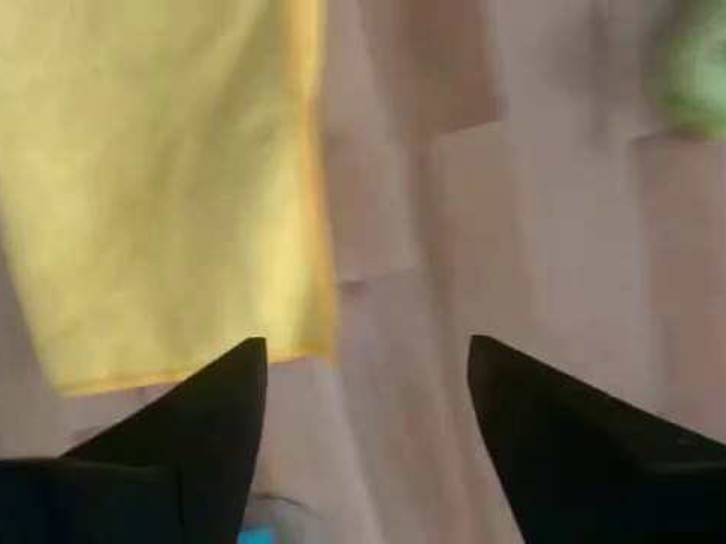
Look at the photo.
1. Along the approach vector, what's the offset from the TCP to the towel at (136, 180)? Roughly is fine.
11 cm in the pointing direction.
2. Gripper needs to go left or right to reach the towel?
Left, as far as I can tell.
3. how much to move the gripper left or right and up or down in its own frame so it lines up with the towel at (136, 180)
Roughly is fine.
It's 9 cm to the left and 2 cm up.
